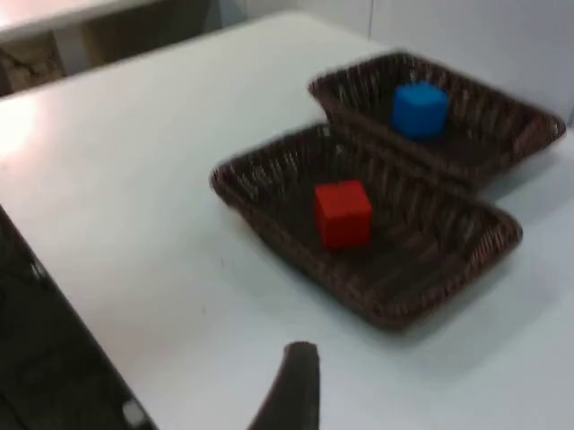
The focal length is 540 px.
(1) What does the red cube seen at (343, 210) measure across in millimetres?
Solution: 57 mm
(2) whats closer to the camera the blue cube seen at (421, 105) or the red cube seen at (343, 210)
Solution: the red cube
(3) narrower than 93 mm, the blue cube seen at (421, 105)? Yes or no?
Solution: yes
